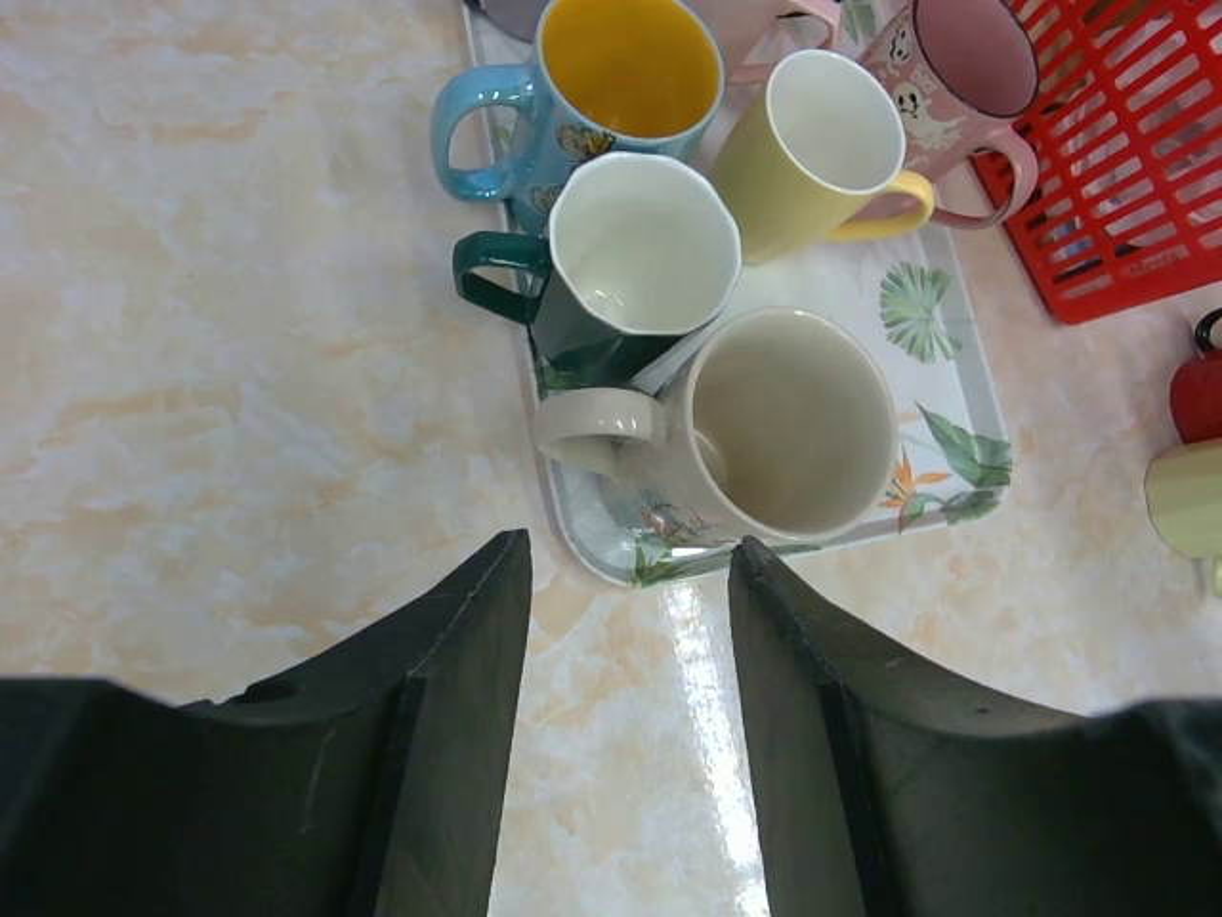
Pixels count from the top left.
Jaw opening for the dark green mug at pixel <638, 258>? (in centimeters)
7.6 cm

